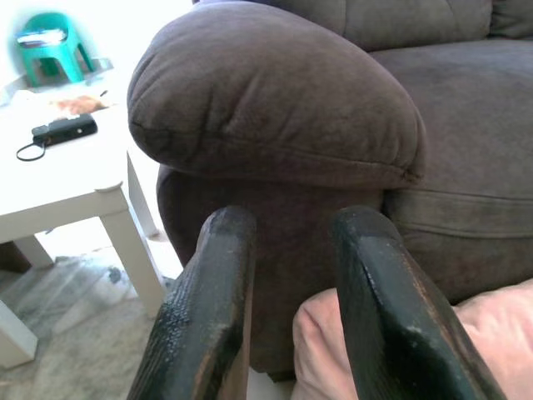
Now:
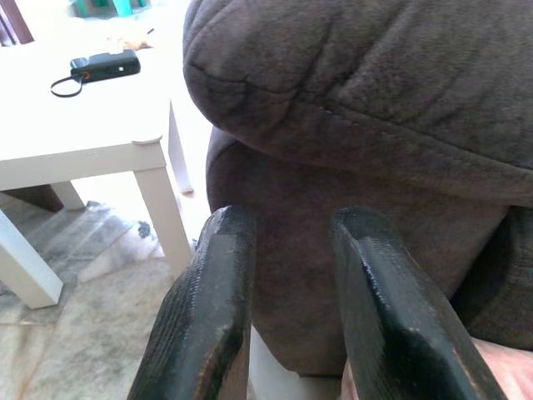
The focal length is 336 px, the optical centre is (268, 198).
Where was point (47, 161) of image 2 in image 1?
[20, 216]
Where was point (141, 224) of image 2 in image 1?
[111, 271]
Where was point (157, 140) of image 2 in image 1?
[118, 186]
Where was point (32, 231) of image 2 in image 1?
[1, 293]
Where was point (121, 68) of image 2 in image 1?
[79, 130]
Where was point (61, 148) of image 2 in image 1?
[32, 204]
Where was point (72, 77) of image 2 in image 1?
[34, 143]
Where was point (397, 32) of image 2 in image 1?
[252, 91]
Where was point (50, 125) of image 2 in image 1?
[19, 186]
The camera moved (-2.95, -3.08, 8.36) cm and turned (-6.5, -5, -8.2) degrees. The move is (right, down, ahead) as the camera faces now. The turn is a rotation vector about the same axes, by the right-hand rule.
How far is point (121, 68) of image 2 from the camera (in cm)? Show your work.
Match in image 1: (79, 130)
Lens distortion: small
Corrected for the turn = (79, 130) rotated by (6.5, 5, 8.2) degrees = (124, 69)
Disparity in x = 124 - 121 = 3 px, too small to triangulate
Depth by eye ≈ 61.1 cm
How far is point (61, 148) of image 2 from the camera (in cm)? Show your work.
Match in image 1: (32, 204)
Lens distortion: small
Corrected for the turn = (32, 204) rotated by (6.5, 5, 8.2) degrees = (75, 136)
Disparity in x = 75 - 61 = 14 px
Pixels from centre = 75 - 268 = -193 px
Depth = (focal length × move right - pixels from centre × move ahead) / disparity = (336 × (-2.95) - (-193) × 8.36) / 14 = (-991.2 - (-1613.48)) / 14 = 622.28 / 14 = 44.4 cm
